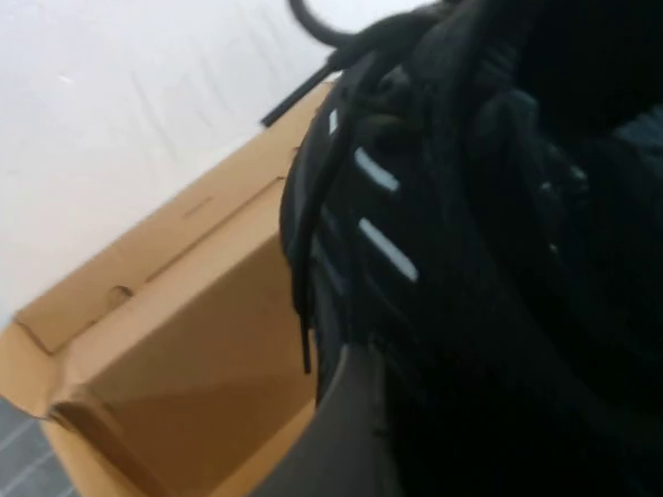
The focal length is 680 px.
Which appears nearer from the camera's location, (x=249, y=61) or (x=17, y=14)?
(x=17, y=14)

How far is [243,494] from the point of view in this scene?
38.9 cm

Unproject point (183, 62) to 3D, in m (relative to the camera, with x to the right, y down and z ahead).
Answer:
(-0.113, -0.142, 0.522)

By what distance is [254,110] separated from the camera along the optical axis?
0.575 meters

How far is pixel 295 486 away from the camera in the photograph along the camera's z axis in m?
0.064

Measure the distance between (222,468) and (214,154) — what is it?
27.2cm

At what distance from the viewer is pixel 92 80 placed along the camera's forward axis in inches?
19.18

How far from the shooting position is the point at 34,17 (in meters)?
0.448

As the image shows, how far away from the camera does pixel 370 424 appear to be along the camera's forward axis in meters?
0.080

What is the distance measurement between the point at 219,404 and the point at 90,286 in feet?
0.685

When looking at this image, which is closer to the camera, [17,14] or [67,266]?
[17,14]

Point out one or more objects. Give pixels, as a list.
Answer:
- shoe (481, 252)

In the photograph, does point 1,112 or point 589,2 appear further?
point 1,112

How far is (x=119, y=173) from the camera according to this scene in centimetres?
52.5

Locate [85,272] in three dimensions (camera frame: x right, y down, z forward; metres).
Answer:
(-0.191, 0.018, 0.532)

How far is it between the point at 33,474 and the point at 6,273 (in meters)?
0.144

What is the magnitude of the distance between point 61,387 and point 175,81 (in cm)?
27.6

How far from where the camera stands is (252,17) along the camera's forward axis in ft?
1.780
